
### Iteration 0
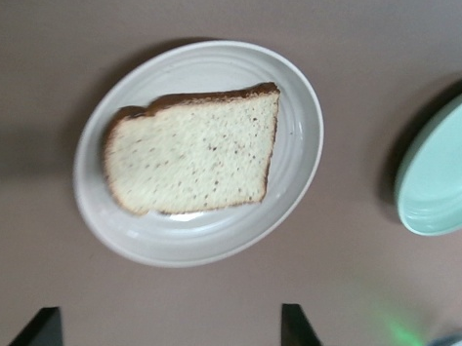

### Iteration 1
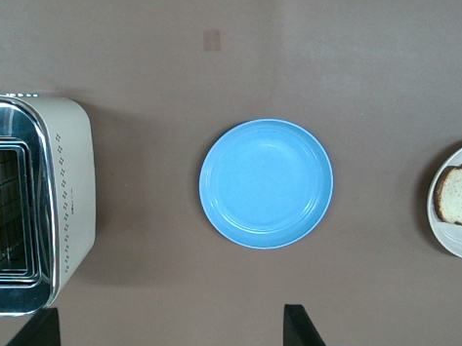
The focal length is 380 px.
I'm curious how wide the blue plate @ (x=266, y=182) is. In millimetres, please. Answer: 202
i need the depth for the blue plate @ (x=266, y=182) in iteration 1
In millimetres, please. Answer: 577
